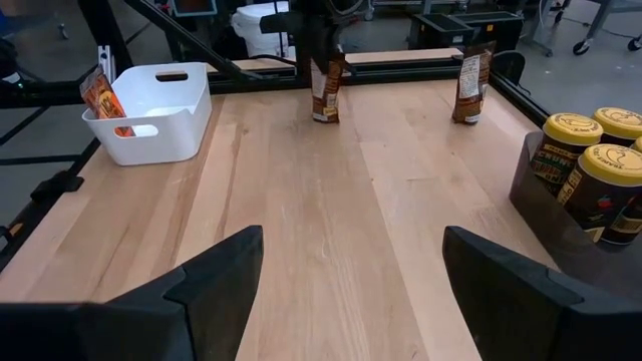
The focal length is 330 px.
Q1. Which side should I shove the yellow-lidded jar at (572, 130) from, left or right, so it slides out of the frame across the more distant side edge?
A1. right

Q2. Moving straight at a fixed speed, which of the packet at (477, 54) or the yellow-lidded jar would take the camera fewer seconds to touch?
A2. the yellow-lidded jar

